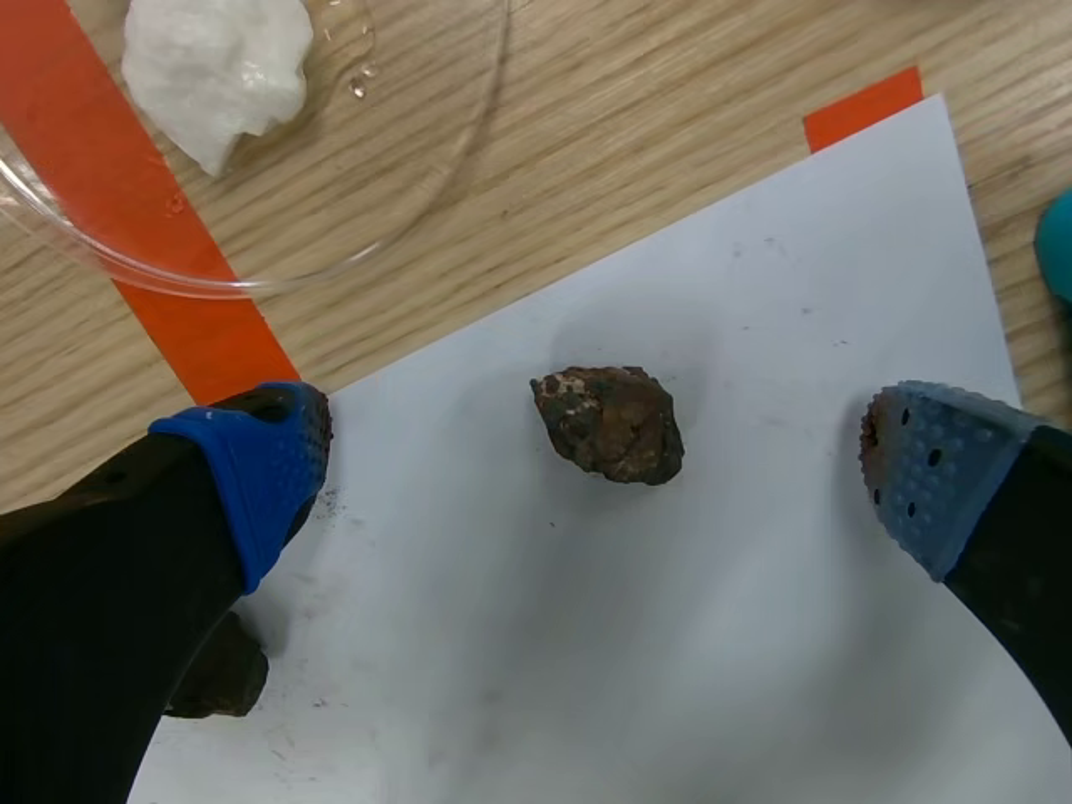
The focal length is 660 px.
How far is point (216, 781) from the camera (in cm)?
15.0
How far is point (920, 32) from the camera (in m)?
0.102
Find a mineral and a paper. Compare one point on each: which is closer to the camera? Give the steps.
Mineral: at (607, 424), depth ≈ 10.3 cm
Paper: at (704, 672), depth ≈ 14.1 cm
Comparison: 10.3 < 14.1
Answer: mineral
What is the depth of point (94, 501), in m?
0.066
